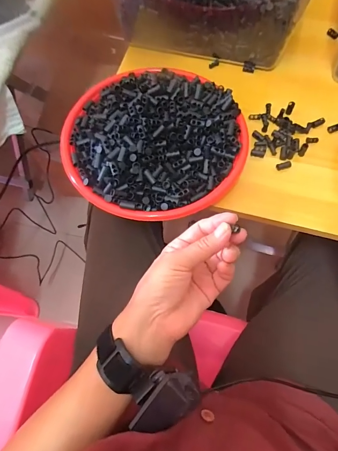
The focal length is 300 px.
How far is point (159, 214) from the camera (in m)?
0.374
